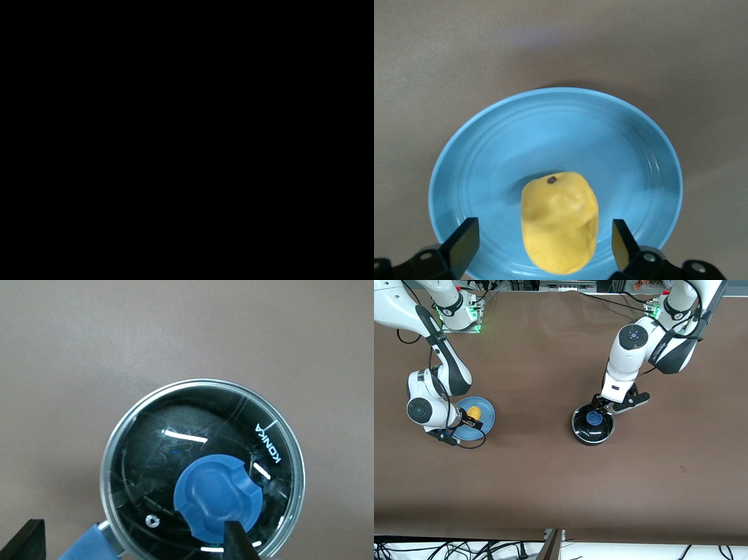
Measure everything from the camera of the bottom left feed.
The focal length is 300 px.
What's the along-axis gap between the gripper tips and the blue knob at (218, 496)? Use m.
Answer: Approximately 0.048 meters.
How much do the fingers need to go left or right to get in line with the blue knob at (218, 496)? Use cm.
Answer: 5.5 centimeters right.
